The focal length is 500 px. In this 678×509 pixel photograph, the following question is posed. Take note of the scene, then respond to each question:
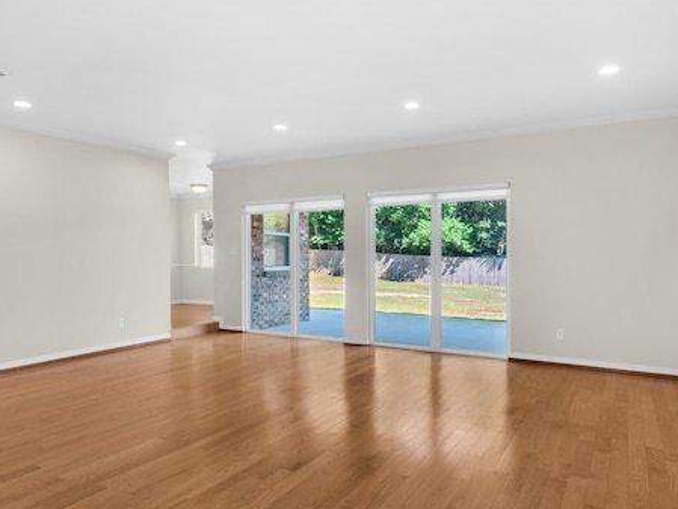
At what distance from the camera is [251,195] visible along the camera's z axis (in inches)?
307

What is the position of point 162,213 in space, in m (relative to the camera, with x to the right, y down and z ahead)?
(-2.56, -0.59, 7.05)

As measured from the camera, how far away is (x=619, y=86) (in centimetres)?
456

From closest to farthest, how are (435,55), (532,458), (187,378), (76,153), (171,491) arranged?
(171,491) → (532,458) → (435,55) → (187,378) → (76,153)

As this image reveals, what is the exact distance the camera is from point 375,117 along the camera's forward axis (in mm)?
5399

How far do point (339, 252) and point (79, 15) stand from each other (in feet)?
15.6

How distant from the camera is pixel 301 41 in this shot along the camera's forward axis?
3.45m

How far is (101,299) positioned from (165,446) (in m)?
3.62

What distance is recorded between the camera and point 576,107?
5.19 meters

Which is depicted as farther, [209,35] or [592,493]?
[209,35]

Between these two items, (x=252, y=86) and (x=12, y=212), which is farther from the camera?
(x=12, y=212)

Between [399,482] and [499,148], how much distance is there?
447 centimetres

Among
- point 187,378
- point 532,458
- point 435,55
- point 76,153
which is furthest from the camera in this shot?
point 76,153

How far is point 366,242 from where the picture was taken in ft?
22.8

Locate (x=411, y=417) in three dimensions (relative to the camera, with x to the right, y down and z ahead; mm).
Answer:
(552, 1259, 3873)

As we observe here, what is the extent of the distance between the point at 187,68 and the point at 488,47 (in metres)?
2.28

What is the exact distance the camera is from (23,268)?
211 inches

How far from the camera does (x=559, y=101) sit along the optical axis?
497cm

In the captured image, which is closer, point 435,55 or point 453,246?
point 435,55

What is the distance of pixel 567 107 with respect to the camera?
5.19 meters

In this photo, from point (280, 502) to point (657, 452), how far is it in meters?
2.45

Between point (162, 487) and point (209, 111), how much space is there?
365cm

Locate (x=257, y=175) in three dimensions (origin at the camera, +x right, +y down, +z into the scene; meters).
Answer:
(-1.29, -1.24, 7.76)
